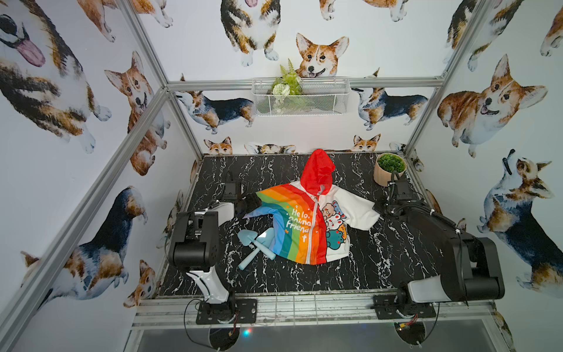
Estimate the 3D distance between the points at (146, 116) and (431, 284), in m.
1.04
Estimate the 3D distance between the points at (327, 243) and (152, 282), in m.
0.69
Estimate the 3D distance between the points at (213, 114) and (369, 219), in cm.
87.7
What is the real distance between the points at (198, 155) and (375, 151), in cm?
101.7
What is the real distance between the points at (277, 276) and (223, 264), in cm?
21.7
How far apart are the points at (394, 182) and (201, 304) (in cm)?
79.0
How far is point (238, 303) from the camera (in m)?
0.76
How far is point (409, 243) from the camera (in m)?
0.91
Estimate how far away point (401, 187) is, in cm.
72.9
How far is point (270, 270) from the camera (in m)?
0.84
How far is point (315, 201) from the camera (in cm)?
102.1
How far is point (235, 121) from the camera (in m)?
1.11
